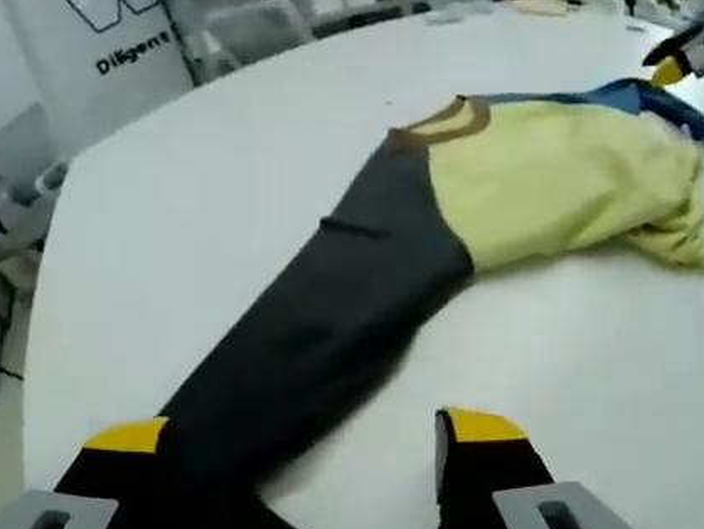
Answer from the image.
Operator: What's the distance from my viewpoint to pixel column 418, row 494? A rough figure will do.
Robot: 0.13 m
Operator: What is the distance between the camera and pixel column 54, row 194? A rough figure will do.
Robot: 1.16 m
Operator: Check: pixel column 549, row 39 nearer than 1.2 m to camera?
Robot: yes
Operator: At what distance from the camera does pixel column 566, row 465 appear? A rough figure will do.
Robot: 0.12 m
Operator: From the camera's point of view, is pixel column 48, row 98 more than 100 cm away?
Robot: yes
